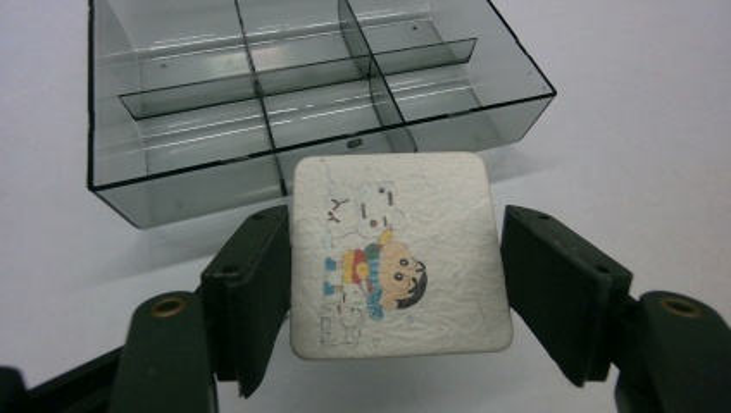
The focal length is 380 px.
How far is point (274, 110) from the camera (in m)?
0.194
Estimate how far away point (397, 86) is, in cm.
21.1
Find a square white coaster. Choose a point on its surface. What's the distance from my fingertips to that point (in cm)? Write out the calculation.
Where the fingertips would meet: pixel (397, 231), depth ≈ 11.4 cm
Square white coaster: pixel (399, 279), depth ≈ 9.1 cm
Forward = object depth - fingertip depth = 9.1 - 11.4 = -2.3 cm
Right of the fingertips ≈ -0.1 cm
Down from the fingertips ≈ 1.0 cm
Straight-line distance = sqrt(forward^2 + right^2 + down^2) = sqrt((-2.3)^2 + (-0.1)^2 + 1.0^2) = 2.5 cm
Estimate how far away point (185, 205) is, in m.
0.149
